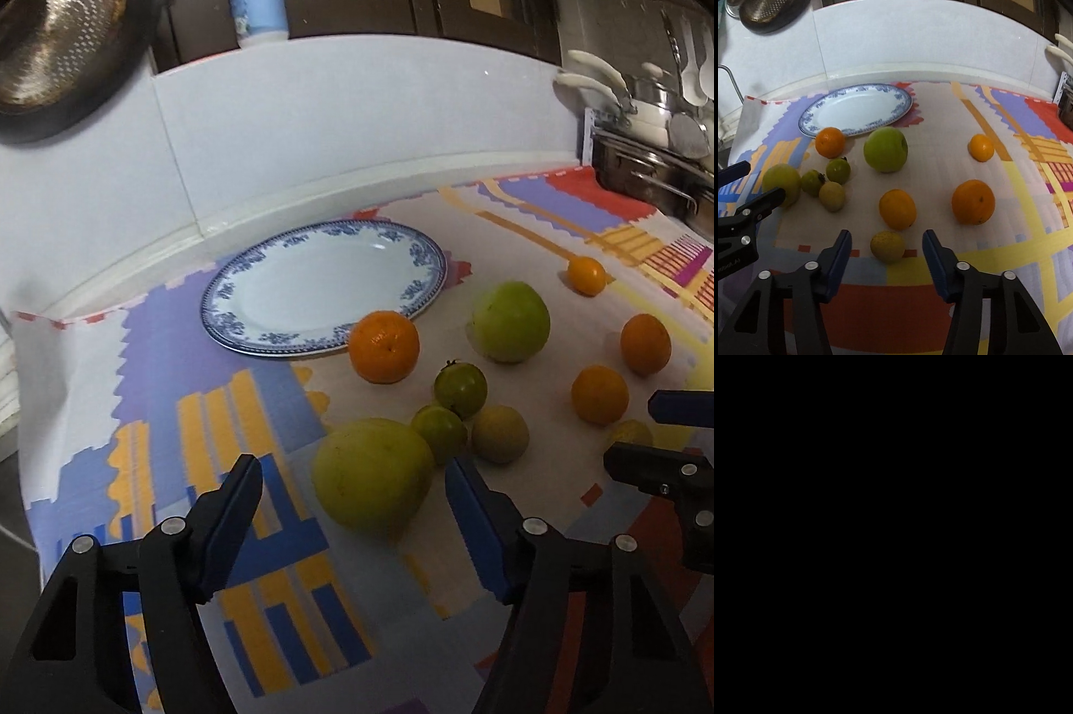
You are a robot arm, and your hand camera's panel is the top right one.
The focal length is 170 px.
real distance the empty blue-rimmed plate @ (857, 112) to the small yellow fruit @ (887, 245): 25 cm
more remote of the empty blue-rimmed plate @ (857, 112) and the large yellow-green fruit @ (782, 182): the empty blue-rimmed plate
the small yellow fruit @ (887, 245) range from camera: 12 cm
measured depth of the green apple @ (886, 148): 16 cm
depth order the point at (881, 132) vs the point at (857, 238) - farther: the point at (881, 132)
sensor-to-point at (843, 55) distance: 31 cm
